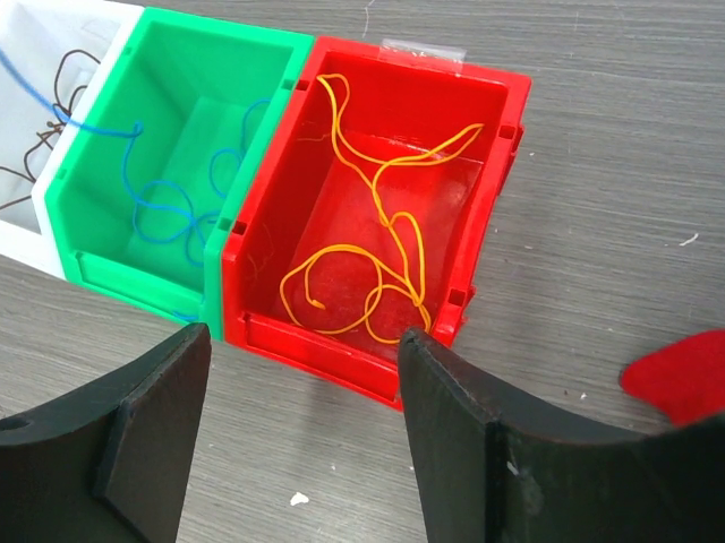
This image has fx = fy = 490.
**Question:** Work out how far the spot at column 502, row 55 is from the camera's viewpoint.
**Answer:** about 354 millimeters

**Question:** Work out how far the spot at column 246, row 31 is from the camera's viewpoint.
**Answer:** about 286 millimeters

**Question:** Work out how far the spot at column 306, row 398 is from the camera's viewpoint.
**Answer:** about 297 millimeters

**Question:** Work out how far the spot at column 416, row 276 is from the camera's viewpoint.
**Answer:** about 308 millimeters

**Question:** Work out how far the spot at column 444, row 94 is from the camera's viewpoint.
**Answer:** about 277 millimeters

**Question:** Work out how far the spot at column 460, row 212 is from the camera's viewpoint.
**Answer:** about 318 millimeters

**Question:** What's the distance to the spot at column 378, row 339 from the camera position?
**Answer:** about 297 millimeters

**Question:** How long would a straight line from the spot at column 460, row 212 to the spot at column 378, row 339 be?
**Answer:** about 97 millimeters

